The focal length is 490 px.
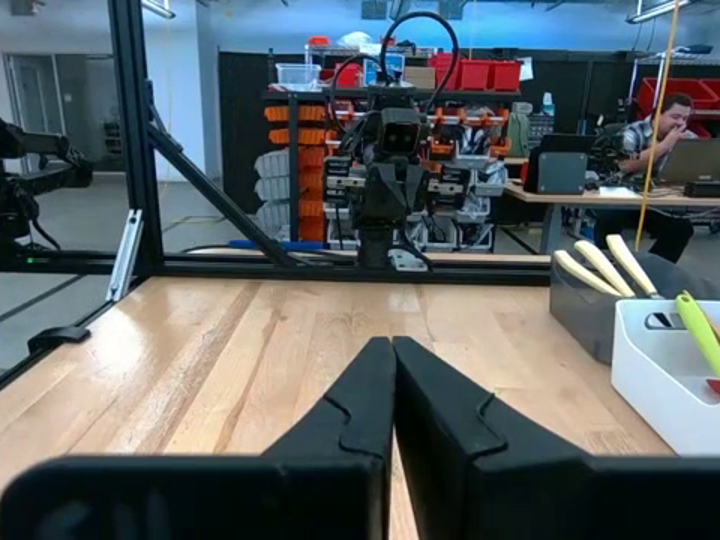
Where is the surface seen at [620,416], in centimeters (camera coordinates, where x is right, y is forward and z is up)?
(22.9, 43.5, -12.9)

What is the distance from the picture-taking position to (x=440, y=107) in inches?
87.01

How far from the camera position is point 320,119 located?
2576 mm

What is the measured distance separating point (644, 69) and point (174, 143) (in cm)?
495.2

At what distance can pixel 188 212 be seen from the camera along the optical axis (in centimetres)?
426.6

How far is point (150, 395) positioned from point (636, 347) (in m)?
0.44

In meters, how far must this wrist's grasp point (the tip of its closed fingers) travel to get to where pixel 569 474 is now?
0.07

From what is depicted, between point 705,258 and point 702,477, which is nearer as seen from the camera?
point 702,477

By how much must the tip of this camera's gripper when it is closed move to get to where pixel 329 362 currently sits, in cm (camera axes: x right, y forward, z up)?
(-4.0, 40.4, -7.8)

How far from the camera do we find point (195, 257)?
807 millimetres

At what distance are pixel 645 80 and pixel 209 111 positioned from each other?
4.16 metres

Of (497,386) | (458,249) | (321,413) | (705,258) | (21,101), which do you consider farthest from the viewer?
(21,101)

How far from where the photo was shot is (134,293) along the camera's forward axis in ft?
2.26

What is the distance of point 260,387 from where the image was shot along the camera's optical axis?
0.46 m

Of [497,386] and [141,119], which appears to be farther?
[141,119]

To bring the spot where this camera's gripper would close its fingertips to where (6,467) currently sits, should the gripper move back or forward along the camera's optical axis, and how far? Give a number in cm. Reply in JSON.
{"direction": "forward", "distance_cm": 23.2}

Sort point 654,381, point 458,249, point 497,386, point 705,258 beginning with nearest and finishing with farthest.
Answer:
point 654,381
point 497,386
point 458,249
point 705,258

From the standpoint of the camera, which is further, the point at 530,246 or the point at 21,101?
the point at 21,101

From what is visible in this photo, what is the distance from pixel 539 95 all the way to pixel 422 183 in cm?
446.9

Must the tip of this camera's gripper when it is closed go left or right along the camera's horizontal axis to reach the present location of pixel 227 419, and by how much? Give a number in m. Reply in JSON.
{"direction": "left", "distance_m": 0.120}

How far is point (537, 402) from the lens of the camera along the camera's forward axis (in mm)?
452

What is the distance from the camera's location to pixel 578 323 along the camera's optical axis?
577mm

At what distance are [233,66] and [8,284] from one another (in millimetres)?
2300

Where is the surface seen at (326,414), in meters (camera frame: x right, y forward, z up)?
(-0.005, 0.069, -0.021)

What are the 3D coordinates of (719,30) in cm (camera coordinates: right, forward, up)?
(317.7, 441.8, 212.1)

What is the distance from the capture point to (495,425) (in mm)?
66

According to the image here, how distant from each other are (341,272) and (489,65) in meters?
1.77
